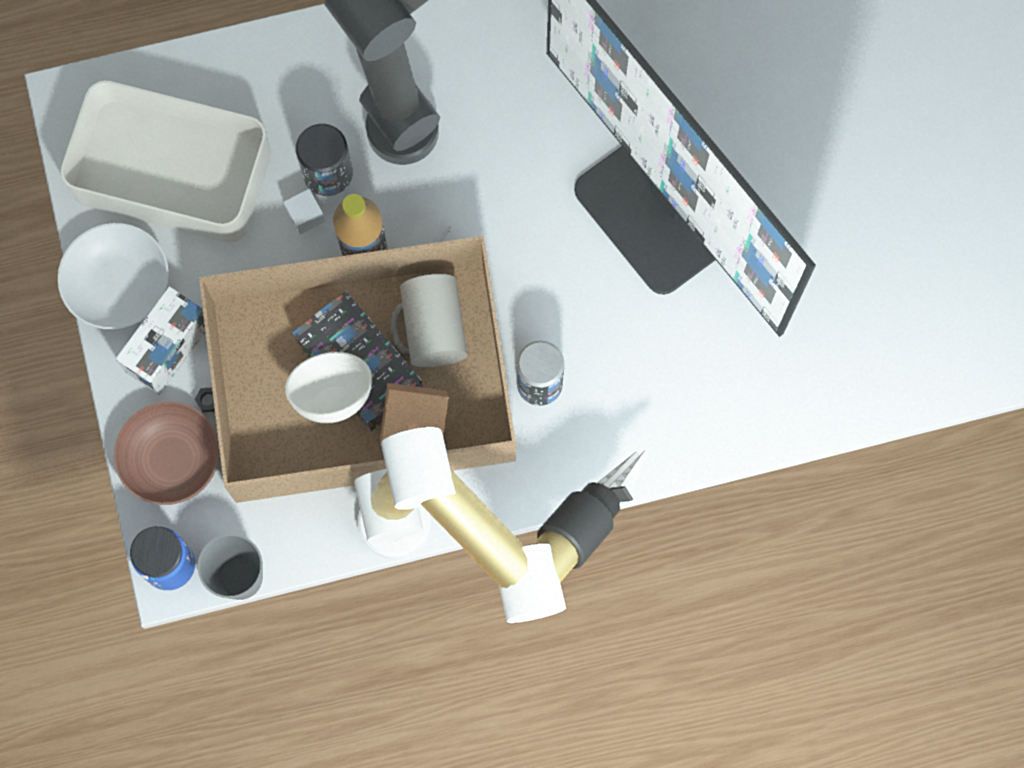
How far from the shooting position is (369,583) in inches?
142.80

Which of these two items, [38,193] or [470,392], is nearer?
[470,392]

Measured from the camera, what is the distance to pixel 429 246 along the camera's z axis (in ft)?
9.561

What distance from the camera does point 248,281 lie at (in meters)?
2.943

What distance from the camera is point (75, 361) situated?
146.61 inches

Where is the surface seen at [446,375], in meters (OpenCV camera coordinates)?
(-0.094, -0.012, 2.990)

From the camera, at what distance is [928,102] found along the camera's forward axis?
3.091m

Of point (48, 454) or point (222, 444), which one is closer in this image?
point (222, 444)

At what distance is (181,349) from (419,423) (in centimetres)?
36.6

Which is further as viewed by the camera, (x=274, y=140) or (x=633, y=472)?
(x=274, y=140)

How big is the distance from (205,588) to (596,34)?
36.86 inches

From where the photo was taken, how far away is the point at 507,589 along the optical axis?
2661mm

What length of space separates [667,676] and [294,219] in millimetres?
1104

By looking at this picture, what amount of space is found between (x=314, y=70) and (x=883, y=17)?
2.798ft

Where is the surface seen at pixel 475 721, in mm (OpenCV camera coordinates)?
(-62, 577, 3570)

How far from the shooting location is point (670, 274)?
9.902 ft

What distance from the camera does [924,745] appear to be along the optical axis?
3558 mm
